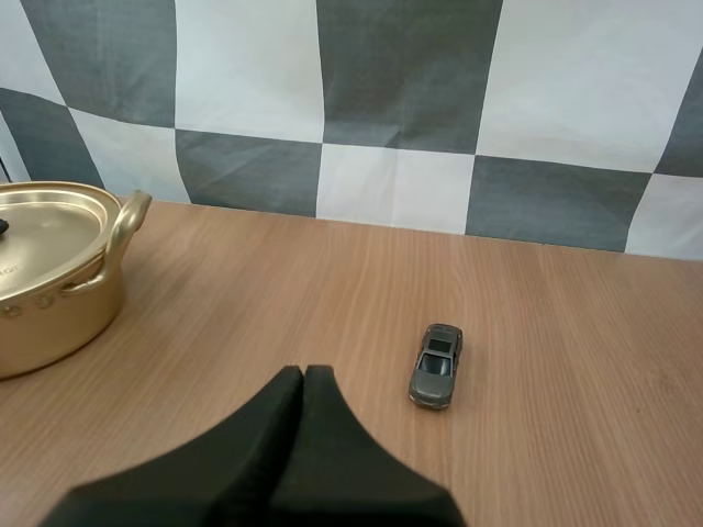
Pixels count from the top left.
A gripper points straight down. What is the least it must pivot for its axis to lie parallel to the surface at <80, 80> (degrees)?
About 3°
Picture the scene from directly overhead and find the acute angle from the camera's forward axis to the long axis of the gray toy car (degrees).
About 19°
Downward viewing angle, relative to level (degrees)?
About 34°
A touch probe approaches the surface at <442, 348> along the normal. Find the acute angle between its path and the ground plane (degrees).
About 87°
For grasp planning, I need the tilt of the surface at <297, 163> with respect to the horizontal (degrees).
About 66°
